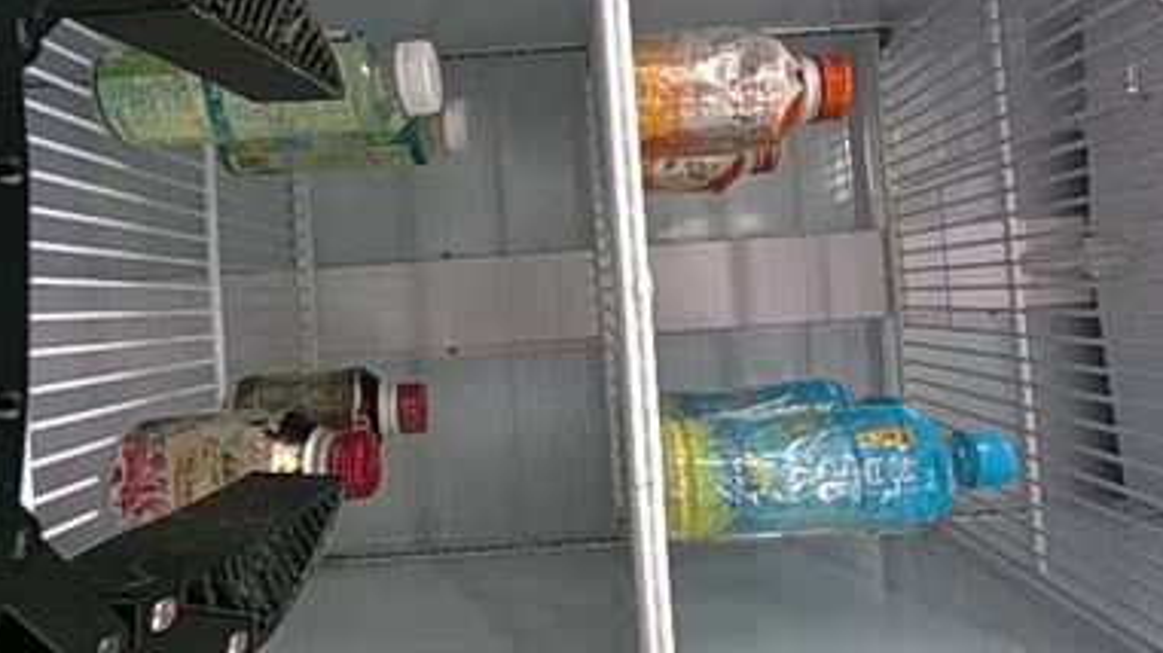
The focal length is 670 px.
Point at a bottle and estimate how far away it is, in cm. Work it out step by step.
Location: (728, 90)
Endpoints: (742, 33), (747, 149)
Apparent size = sqrt((747 - 742)**2 + (149 - 33)**2) = 116 px
Actual size ~ 6.2 cm
Distance from the camera = focal length * actual size / apparent size = 670 * 6.2 / 116 = 35.8 cm
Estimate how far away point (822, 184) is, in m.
0.661
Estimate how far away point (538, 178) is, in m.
0.656
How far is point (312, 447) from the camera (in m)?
0.353
